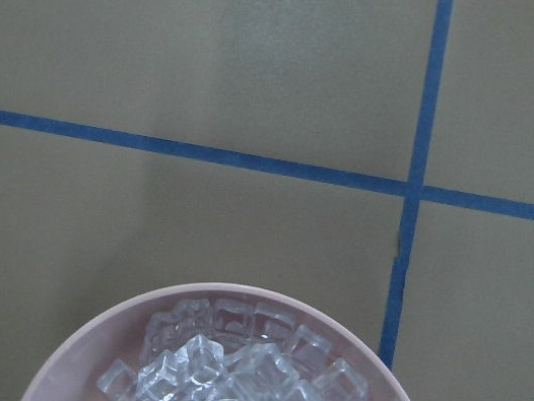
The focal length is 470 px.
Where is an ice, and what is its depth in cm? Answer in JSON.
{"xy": [118, 382], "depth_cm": 27.9}
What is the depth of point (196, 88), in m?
0.324
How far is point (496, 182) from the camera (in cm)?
30.8
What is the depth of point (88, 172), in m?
0.325
